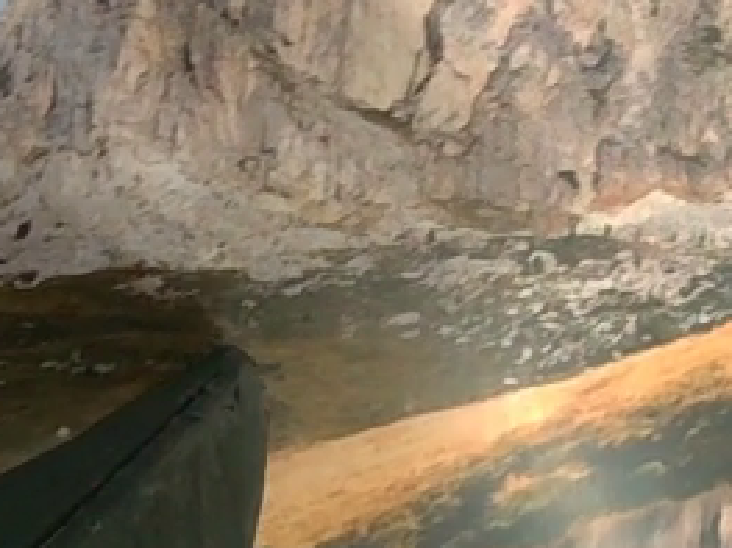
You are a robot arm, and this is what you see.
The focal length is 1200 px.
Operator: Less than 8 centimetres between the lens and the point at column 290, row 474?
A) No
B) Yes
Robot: A)
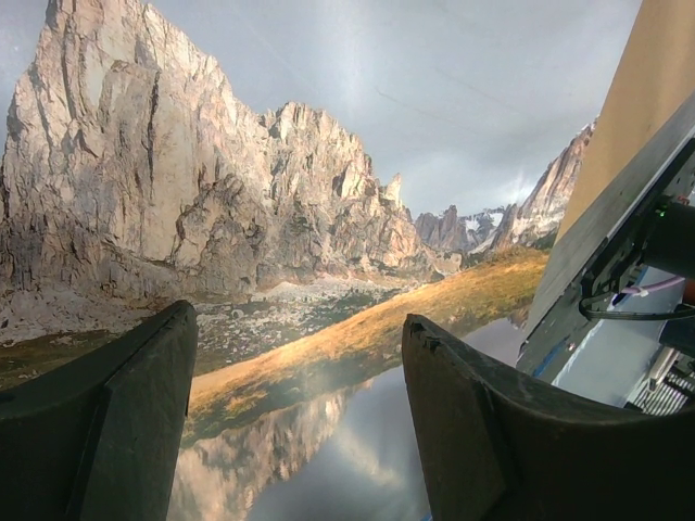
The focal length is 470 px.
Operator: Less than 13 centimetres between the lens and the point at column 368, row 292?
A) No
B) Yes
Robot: A)
